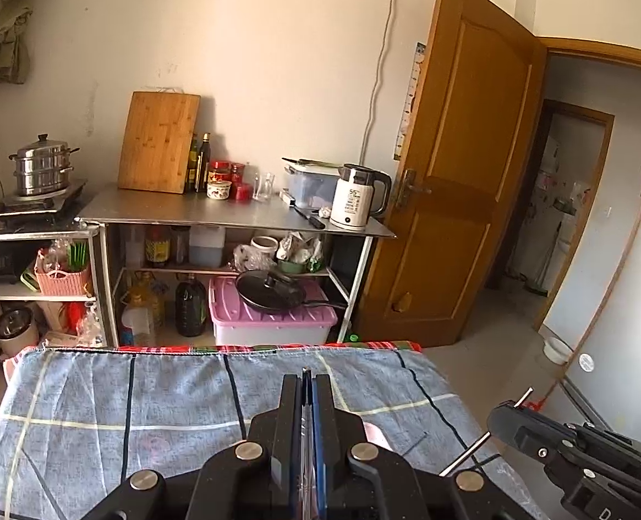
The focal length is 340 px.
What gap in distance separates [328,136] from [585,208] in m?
2.187

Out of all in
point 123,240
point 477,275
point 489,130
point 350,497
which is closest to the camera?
point 350,497

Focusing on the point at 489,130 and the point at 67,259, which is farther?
the point at 489,130

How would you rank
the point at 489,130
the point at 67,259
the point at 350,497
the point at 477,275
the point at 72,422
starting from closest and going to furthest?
the point at 350,497, the point at 72,422, the point at 67,259, the point at 489,130, the point at 477,275

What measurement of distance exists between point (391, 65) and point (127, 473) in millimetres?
1834

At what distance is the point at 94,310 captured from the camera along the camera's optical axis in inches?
45.61

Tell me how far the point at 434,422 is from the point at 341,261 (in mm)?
1161

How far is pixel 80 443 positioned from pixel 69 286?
2.980 feet

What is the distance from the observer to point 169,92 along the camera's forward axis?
49.18 inches

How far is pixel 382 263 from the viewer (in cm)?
154.5

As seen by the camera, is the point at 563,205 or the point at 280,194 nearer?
the point at 280,194

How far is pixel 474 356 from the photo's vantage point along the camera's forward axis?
1.970 m

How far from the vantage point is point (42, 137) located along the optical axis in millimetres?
896

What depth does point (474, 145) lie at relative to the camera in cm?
141.9

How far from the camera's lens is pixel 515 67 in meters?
1.295

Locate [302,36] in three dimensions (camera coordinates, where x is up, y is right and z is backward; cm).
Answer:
(104.3, -7.3, -131.9)

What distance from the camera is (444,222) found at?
61.61 inches

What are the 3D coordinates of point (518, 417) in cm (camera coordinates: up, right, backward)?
(-7.9, 10.5, -14.1)

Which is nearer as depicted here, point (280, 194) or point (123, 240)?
point (123, 240)

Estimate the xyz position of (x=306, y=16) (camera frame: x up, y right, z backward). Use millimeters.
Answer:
(1142, -51, -1277)

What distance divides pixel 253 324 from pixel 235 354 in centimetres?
76.0

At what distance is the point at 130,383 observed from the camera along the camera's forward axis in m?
0.431

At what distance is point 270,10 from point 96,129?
0.940m
